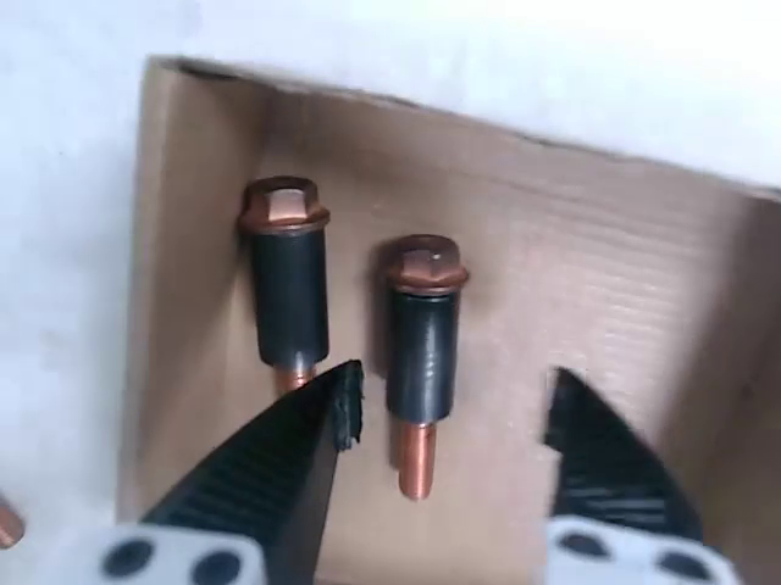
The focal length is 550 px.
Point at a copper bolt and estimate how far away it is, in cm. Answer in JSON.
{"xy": [12, 527], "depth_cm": 17.5}
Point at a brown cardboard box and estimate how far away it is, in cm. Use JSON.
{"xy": [625, 271], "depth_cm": 14.4}
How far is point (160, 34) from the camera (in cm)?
12.5
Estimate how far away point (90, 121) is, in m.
0.132
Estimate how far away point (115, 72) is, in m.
0.128
